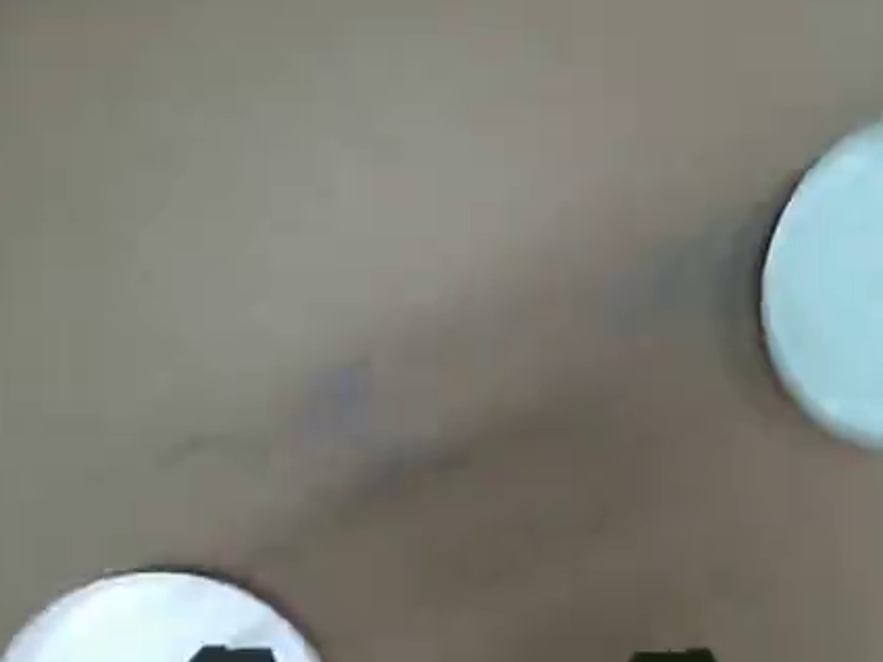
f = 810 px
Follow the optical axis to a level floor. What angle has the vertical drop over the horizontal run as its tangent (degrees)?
87°
